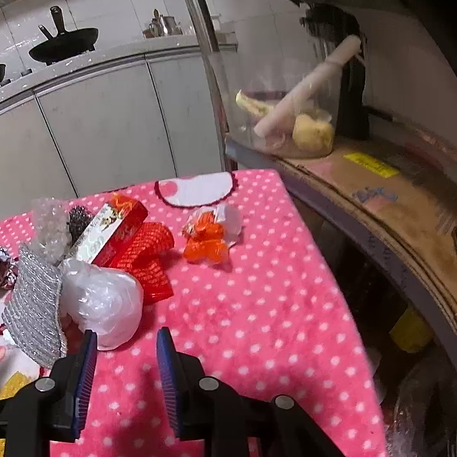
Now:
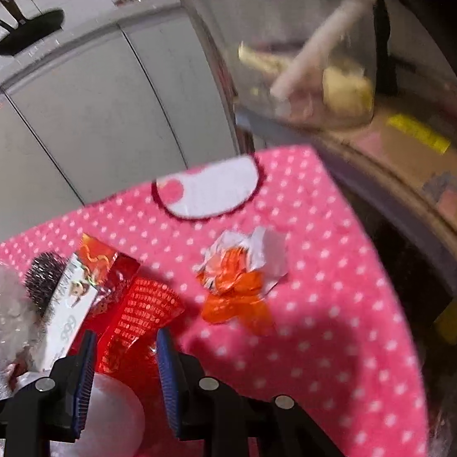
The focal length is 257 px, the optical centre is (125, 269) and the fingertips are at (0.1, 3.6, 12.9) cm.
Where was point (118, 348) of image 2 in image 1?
[130, 257]
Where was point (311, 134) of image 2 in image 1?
[277, 160]
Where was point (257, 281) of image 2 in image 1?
[220, 229]
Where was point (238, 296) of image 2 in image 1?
[208, 239]
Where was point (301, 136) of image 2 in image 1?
[270, 162]
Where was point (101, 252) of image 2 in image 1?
[126, 200]
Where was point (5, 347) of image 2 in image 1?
[46, 257]
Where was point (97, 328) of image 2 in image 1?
[115, 249]
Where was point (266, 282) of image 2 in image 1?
[227, 238]
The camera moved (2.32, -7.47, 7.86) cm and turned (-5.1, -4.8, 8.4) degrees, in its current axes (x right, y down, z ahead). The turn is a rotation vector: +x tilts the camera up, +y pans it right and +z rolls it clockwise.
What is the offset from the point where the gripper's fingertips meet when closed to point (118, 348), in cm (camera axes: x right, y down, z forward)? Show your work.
Same point in image 1: (130, 257)
Lens distortion: small
Corrected for the turn = (130, 257) rotated by (5.1, 4.8, -8.4) degrees = (148, 232)
Shift in y = 232 - 348 = -116 px
Pixels from centre = 232 - 269 = -37 px
Depth = (focal length × move down - pixels from centre × move ahead) / shift = (257 × (-7.47) - (-37) × 7.86) / (-116) = (-1919.79 - (-290.82)) / (-116) = -1628.97 / (-116) = 14.0 cm
Right of the camera ≈ -0.4 cm
Down from the camera ≈ 4.5 cm
From the fingertips = (right, down, depth) - fingertips = (-0.4, 4.5, 14.0) - (0.1, 3.6, 12.9) = (-0.5, 0.9, 1.1) cm
If I closed now, would that point be between the fingertips? maybe
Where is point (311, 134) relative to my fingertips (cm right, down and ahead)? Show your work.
Same point in image 1: (277, 160)
Lens distortion: noticeable, but triangulation still works here
Corrected for the turn = (277, 160) rotated by (5.1, 4.8, -8.4) degrees = (294, 100)
Shift in y = 100 - 134 = -34 px
Pixels from centre = 100 - 269 = -169 px
Depth = (focal length × move down - pixels from centre × move ahead) / shift = (257 × (-7.47) - (-169) × 7.86) / (-34) = (-1919.79 - (-1328.34)) / (-34) = -591.45 / (-34) = 17.4 cm
Right of the camera ≈ 18.1 cm
Down from the camera ≈ -13.1 cm
From the fingertips = (right, down, depth) - fingertips = (18.1, -13.1, 17.4) - (0.1, 3.6, 12.9) = (18.0, -16.7, 4.5) cm
If I closed now, would that point be between the fingertips? no
